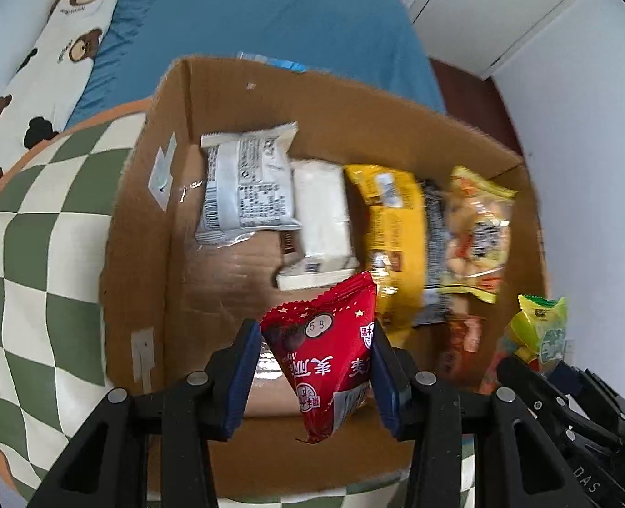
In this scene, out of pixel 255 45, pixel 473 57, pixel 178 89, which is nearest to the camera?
pixel 178 89

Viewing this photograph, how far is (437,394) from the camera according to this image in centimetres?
7.0

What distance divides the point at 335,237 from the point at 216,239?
0.308 feet

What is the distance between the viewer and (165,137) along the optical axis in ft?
0.500

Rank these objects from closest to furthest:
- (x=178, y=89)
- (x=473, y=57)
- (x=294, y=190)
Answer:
(x=178, y=89), (x=294, y=190), (x=473, y=57)

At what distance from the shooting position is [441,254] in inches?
9.72

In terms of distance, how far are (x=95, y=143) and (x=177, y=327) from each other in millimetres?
219

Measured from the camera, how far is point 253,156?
192 millimetres

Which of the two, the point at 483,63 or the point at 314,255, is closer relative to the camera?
the point at 314,255

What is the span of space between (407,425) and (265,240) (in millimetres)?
187

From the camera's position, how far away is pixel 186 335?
20.0 cm

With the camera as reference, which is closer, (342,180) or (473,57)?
(342,180)

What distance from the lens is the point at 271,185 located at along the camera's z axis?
19.3cm

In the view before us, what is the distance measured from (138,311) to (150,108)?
117 millimetres

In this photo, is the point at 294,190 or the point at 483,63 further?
the point at 483,63

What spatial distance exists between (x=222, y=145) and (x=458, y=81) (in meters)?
2.043

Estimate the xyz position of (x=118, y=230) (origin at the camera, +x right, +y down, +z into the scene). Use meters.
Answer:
(-0.095, -0.011, 0.113)

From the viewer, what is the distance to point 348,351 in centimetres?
9.3

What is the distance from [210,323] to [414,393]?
17.5 cm

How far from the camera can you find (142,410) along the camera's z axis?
6.3cm

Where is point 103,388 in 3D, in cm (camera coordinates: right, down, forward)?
(-17.9, 11.6, 16.9)

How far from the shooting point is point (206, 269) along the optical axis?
21.3 centimetres

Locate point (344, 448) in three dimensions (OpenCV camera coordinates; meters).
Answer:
(0.022, 0.133, 0.158)
